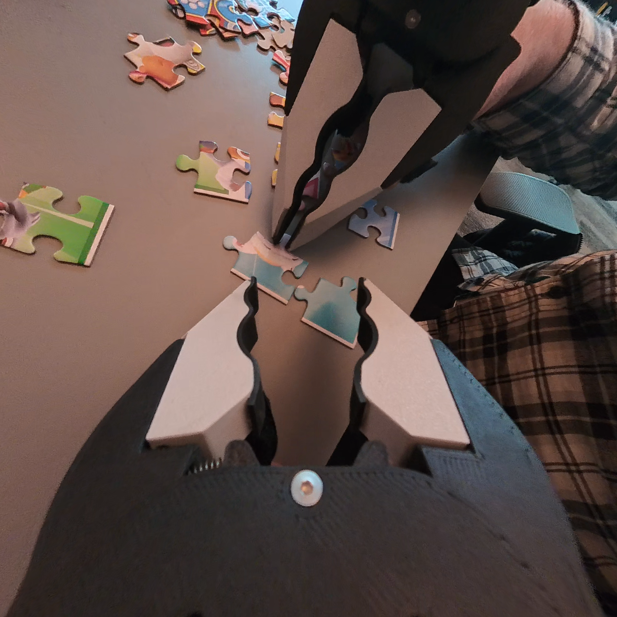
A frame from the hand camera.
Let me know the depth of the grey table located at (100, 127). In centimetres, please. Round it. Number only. 15
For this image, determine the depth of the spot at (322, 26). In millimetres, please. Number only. 115
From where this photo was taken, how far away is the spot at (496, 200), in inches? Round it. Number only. 16
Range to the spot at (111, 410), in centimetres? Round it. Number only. 7
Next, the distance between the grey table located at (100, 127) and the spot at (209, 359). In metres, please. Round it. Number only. 0.16
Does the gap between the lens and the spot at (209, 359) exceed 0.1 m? No.
